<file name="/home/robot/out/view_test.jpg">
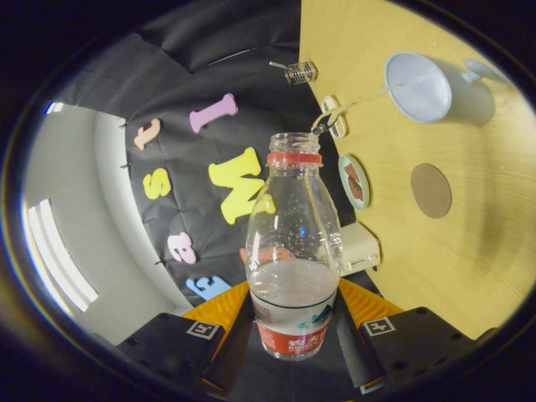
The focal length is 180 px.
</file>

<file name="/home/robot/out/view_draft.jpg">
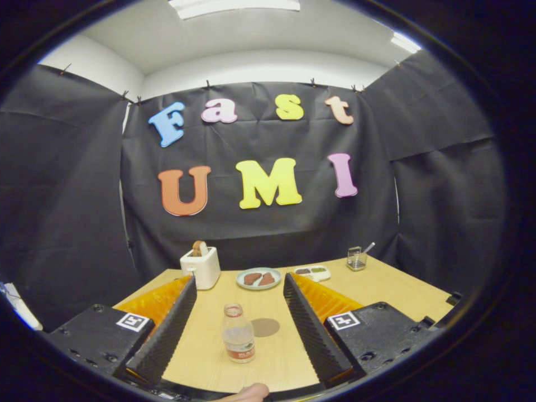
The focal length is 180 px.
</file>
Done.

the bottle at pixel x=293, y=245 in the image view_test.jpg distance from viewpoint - 93 mm.
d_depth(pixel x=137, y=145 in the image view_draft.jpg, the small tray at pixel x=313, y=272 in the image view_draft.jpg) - 169 mm.
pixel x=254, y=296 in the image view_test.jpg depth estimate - 103 mm.
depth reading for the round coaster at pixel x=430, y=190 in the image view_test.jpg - 205 mm.
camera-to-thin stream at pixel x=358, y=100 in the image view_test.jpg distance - 333 mm.
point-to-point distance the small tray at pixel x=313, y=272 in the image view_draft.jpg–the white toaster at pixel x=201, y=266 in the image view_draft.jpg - 478 mm.
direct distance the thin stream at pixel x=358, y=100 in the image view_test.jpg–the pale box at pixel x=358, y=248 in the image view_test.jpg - 475 mm.
